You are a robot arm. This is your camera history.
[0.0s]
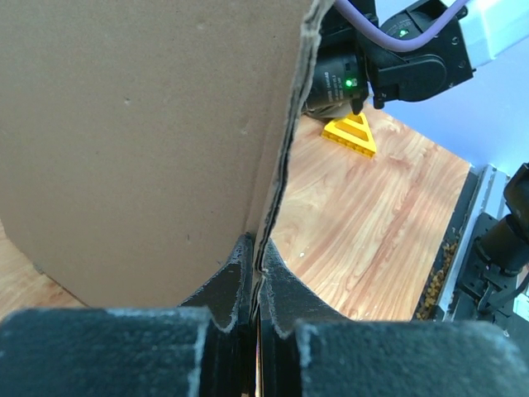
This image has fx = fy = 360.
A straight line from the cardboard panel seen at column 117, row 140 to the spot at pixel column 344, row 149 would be 49.5 cm long.
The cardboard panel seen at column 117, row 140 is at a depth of 15.7 cm.
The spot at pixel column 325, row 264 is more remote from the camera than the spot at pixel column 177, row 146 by 27.2 cm.
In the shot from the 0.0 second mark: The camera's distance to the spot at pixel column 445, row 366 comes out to 3.1 cm.
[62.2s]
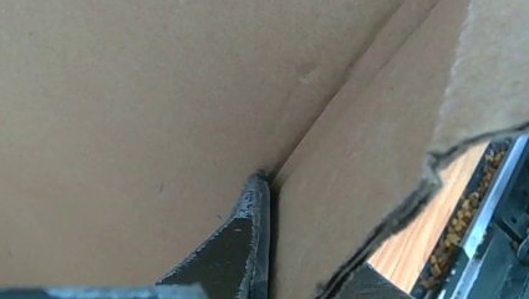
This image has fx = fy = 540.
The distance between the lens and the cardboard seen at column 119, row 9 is 13.1 cm.
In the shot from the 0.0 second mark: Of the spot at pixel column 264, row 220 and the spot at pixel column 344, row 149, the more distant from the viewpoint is the spot at pixel column 344, row 149.
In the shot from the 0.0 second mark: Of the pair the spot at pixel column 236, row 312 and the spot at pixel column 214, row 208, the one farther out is the spot at pixel column 214, row 208.
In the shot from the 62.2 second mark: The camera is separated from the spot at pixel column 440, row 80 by 7.0 cm.
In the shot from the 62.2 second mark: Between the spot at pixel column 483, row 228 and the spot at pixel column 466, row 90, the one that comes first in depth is the spot at pixel column 466, row 90.
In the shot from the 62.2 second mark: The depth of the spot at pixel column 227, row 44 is 12.0 cm.
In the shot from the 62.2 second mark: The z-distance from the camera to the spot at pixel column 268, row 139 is 12.8 cm.
